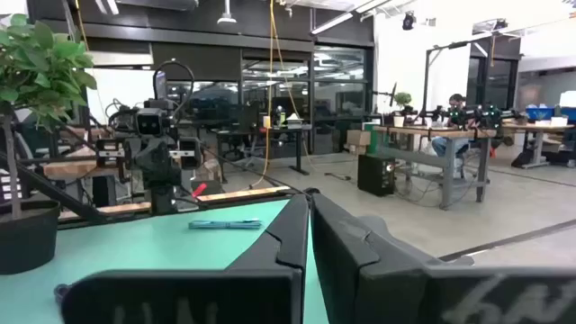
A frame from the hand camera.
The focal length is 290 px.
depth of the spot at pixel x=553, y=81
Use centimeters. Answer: 464.0 cm
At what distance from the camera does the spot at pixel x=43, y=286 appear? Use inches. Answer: 17.7 in
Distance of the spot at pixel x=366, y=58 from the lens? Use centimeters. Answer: 558.2 cm
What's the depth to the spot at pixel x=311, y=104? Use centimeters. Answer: 521.1 cm
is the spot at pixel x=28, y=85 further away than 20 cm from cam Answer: yes
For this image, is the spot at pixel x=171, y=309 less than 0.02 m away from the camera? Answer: no
